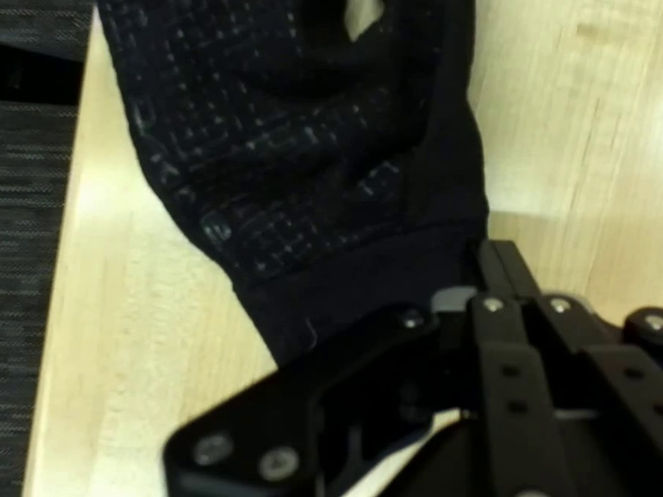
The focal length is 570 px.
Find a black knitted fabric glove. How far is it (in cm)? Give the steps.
Position in the image: (302, 126)
Edges: (137, 152), (479, 138)
Size in the image = √((479 − 137)² + (152 − 138)²) = 342 px
Physical size ≈ 10.3 cm
Depth = focal length × physical size ÷ size in the image = 570 × 10.3 ÷ 342 = 17.2 cm
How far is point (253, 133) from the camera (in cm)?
16.6
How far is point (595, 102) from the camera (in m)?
0.191
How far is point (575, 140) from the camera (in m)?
0.193
